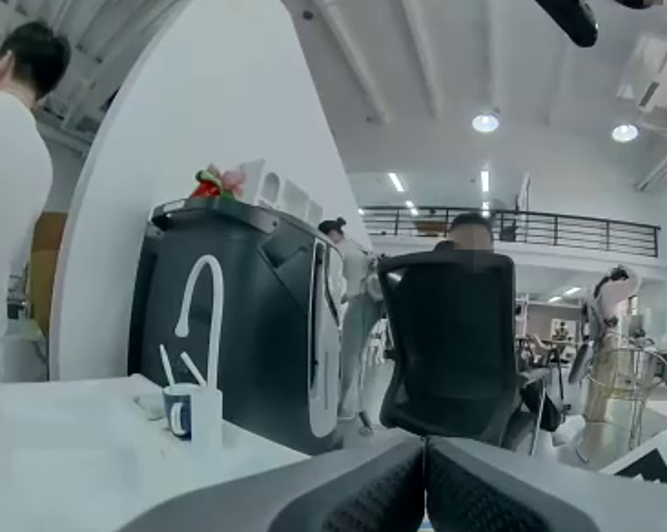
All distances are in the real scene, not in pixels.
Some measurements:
The straight-line distance between the spot at [332, 321] and the spot at [589, 443] is 2.31 metres.
Seen from the camera, the spot at [642, 161] lies at a depth of 4.13 metres.
Looking at the spot at [332, 321] and the spot at [503, 59], the one further back is the spot at [503, 59].
In camera coordinates, the spot at [316, 334] has a depth of 1.05 metres.
Of the two, the spot at [334, 378] and the spot at [538, 243], the one nearest the camera is the spot at [334, 378].
